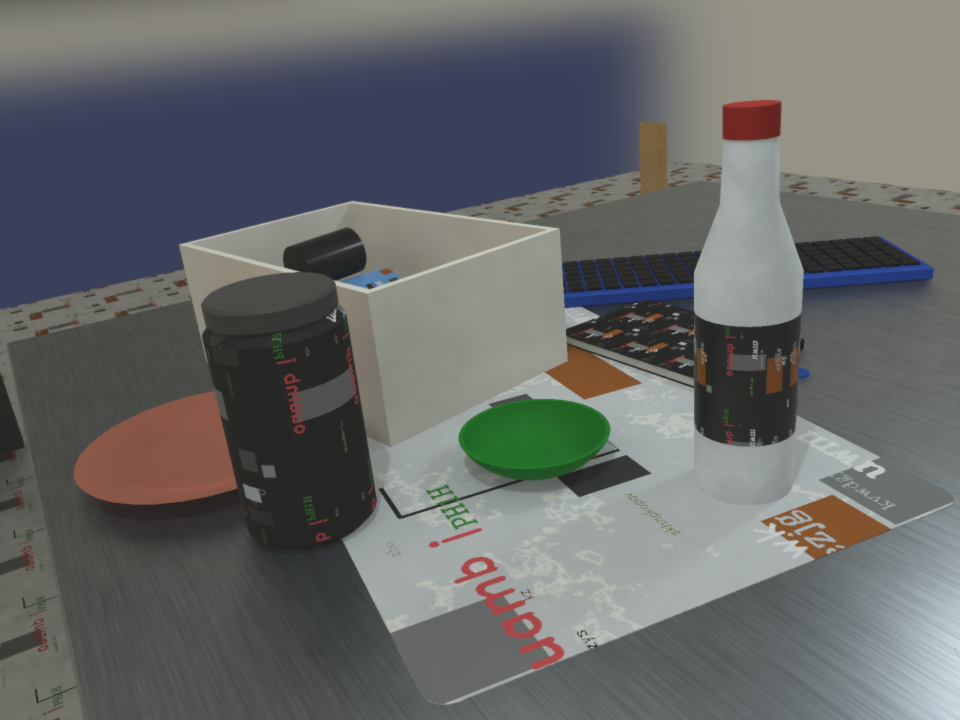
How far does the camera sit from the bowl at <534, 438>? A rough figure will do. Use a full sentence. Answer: In camera coordinates, the bowl at <534, 438> has a depth of 60 centimetres.
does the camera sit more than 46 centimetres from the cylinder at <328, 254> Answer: yes
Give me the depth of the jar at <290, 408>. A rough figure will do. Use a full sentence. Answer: The range from the camera to the jar at <290, 408> is 47 centimetres.
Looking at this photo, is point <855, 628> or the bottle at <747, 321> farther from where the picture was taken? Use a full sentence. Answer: Looking at point <855, 628> and the bottle at <747, 321>, the one further back is the bottle at <747, 321>.
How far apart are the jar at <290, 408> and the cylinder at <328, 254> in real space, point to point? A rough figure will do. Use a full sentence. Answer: The actual distance between the jar at <290, 408> and the cylinder at <328, 254> is close to 33 centimetres.
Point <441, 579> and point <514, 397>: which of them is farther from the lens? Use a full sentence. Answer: Seen from the camera, of point <441, 579> and point <514, 397> the further one is point <514, 397>.
